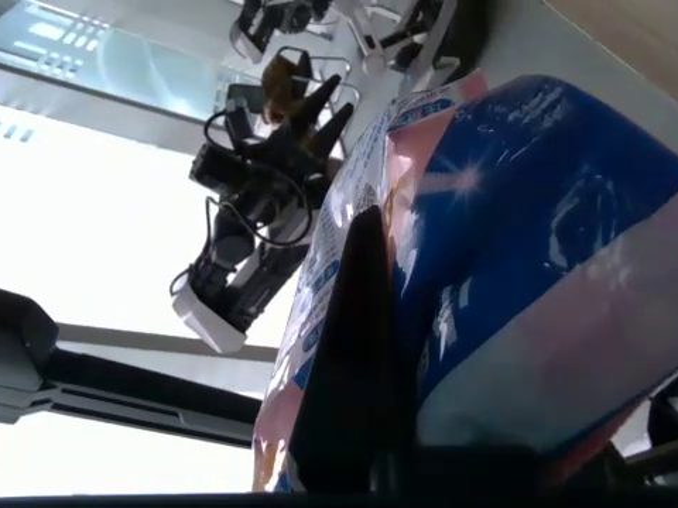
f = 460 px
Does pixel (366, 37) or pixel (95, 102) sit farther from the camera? pixel (95, 102)
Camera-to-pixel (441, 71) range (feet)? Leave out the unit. 6.4
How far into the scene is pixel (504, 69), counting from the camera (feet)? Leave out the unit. 6.0
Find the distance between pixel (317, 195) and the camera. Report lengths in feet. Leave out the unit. 2.0
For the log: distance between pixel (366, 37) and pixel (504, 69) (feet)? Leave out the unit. 2.0
